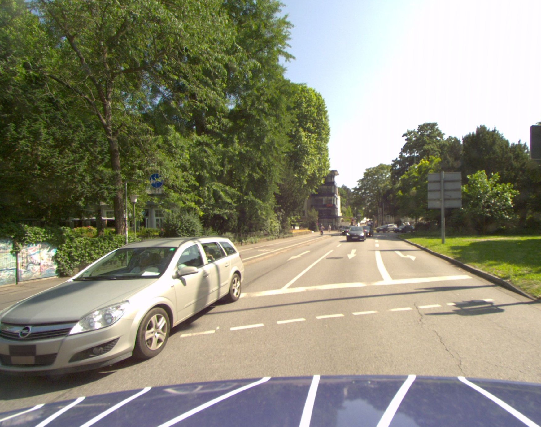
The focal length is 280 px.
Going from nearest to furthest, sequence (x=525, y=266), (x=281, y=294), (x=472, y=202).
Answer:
(x=281, y=294), (x=525, y=266), (x=472, y=202)

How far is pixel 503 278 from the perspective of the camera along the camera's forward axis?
7.15m

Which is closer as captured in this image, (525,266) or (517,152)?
(525,266)

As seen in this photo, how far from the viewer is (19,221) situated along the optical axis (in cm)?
1113

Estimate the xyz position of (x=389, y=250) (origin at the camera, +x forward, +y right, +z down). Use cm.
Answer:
(1740, 789, 244)

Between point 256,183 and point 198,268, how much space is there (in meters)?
20.1

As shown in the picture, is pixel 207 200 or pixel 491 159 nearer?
pixel 207 200

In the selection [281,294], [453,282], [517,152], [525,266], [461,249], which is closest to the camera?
[281,294]

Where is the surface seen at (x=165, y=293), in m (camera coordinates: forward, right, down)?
(4.26, -1.45, 1.16)

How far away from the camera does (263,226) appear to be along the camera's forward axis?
29.2 meters

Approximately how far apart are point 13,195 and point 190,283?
7.34 m

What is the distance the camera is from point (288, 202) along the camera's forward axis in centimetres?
3427

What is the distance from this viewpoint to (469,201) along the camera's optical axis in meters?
26.5

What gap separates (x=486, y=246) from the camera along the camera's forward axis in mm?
15289

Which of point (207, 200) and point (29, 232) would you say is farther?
point (207, 200)

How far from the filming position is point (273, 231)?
3100 cm

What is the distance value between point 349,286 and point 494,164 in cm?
2841

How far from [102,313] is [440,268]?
434 inches

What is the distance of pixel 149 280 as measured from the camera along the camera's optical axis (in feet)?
14.9

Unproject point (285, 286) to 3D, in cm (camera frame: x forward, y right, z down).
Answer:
(812, 51, 215)

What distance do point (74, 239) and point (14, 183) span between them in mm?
2803

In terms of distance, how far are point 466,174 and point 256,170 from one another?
22.3m

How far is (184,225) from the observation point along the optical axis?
680 inches
